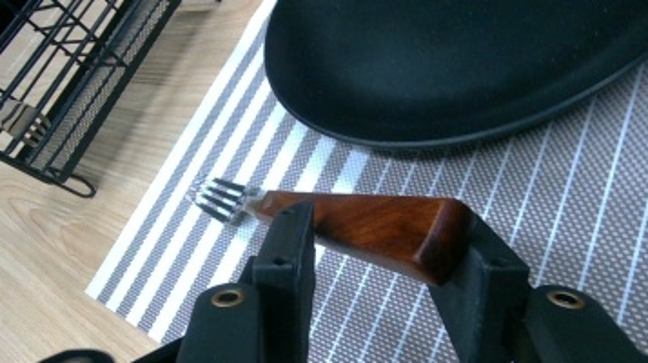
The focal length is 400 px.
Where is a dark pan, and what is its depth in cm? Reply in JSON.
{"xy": [400, 73], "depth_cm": 20.3}
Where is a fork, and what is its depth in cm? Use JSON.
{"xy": [400, 231], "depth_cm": 8.5}
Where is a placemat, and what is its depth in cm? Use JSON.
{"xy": [592, 189], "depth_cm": 14.6}
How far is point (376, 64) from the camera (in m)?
0.213
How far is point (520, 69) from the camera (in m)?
0.172
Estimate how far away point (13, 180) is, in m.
0.367
